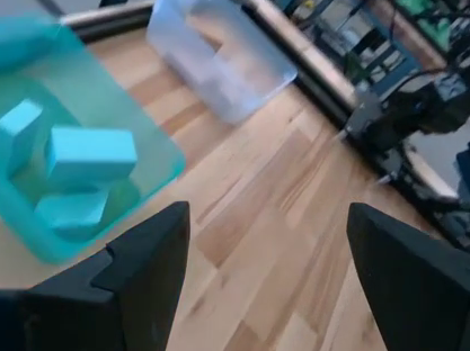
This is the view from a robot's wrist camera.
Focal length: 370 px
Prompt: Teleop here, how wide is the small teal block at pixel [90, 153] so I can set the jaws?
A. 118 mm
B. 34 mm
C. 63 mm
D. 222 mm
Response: C

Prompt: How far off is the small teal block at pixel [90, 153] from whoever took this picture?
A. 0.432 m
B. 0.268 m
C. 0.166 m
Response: B

